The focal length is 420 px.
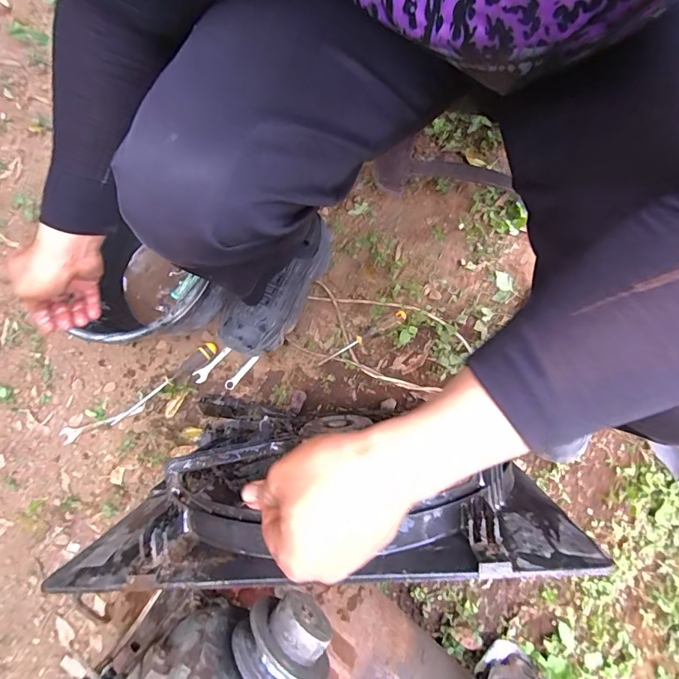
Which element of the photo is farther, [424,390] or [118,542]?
[424,390]

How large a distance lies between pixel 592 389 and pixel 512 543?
201 mm

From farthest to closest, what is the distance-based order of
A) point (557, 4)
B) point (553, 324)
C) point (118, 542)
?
point (118, 542) > point (557, 4) > point (553, 324)

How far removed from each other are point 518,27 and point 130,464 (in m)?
0.825

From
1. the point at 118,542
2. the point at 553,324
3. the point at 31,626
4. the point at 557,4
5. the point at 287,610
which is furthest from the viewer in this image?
the point at 31,626

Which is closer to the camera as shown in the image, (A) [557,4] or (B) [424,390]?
(A) [557,4]

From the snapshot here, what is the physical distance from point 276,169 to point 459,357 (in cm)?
52.8

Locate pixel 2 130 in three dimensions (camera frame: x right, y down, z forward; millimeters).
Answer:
(-687, -425, 852)

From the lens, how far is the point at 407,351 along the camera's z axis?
0.760 meters

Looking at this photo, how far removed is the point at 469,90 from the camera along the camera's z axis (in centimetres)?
43.0

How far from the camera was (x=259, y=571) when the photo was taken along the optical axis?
32.8 cm

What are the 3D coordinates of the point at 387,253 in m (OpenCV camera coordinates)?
(0.089, -0.161, 0.785)

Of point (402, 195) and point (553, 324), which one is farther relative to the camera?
point (402, 195)

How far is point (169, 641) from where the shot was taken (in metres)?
0.307

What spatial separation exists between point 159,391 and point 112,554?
1.402ft

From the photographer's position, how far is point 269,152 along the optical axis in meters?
0.304

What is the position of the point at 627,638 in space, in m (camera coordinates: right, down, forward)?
(0.454, 0.471, 0.658)

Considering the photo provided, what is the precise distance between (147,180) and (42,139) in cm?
80.2

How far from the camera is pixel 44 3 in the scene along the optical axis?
0.863 m

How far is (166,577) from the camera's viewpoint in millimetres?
336

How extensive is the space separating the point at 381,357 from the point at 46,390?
63.3 centimetres

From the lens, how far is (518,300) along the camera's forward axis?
752 millimetres

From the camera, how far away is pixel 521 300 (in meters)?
0.760
